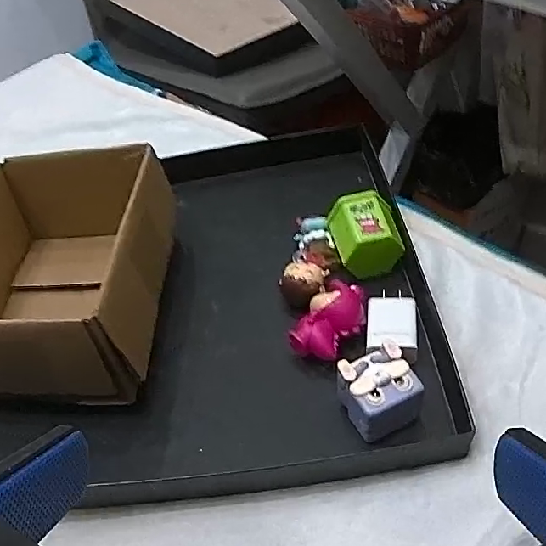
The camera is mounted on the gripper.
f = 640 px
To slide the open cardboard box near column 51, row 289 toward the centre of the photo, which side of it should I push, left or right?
Left

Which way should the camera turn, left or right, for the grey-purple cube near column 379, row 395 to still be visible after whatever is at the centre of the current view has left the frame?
Right

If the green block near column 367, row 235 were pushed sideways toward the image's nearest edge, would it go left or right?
Right

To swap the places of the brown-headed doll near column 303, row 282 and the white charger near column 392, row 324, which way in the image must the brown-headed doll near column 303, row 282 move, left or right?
Right

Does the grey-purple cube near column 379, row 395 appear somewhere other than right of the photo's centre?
No

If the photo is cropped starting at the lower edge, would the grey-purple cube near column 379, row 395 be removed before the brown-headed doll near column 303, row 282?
Yes

